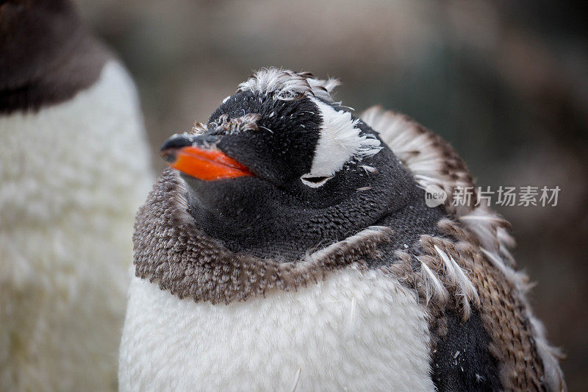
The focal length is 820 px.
the gentoo penguin at (321, 259) z-depth (mm): 444
3D dist the spot at (190, 234) to the gentoo penguin at (321, 259) (mm): 75
the spot at (230, 243) distance from lens (mm): 452
depth reading for the spot at (288, 164) (mm): 441
the spot at (262, 114) camera range (mm): 441
the spot at (230, 243) / the spot at (262, 114) distance (mm): 74
